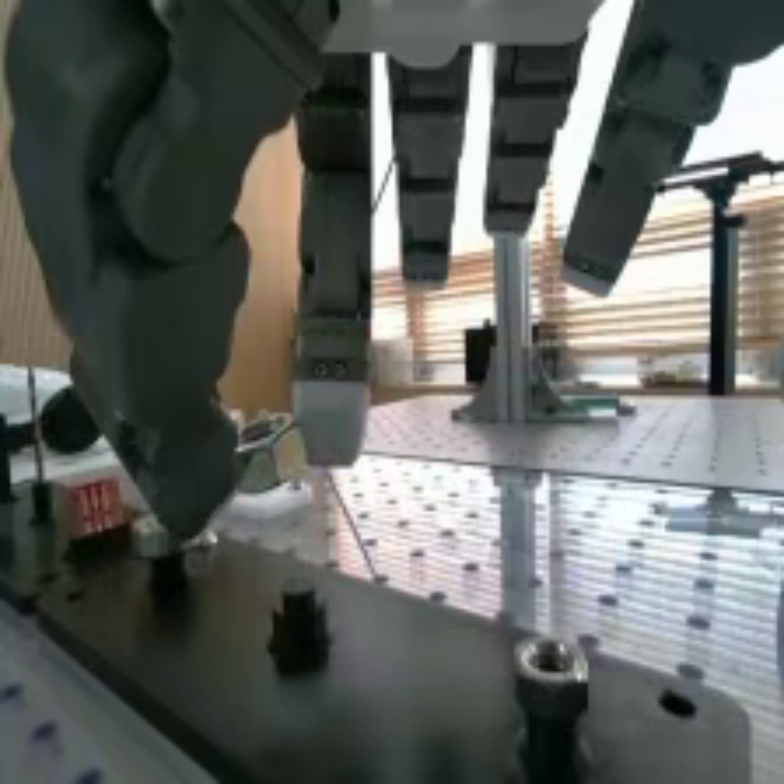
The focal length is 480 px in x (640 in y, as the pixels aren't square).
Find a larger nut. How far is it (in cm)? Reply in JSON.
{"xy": [551, 673], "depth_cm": 9.2}
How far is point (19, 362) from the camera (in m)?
2.09
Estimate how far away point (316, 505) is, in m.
0.27
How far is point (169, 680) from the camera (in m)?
0.12
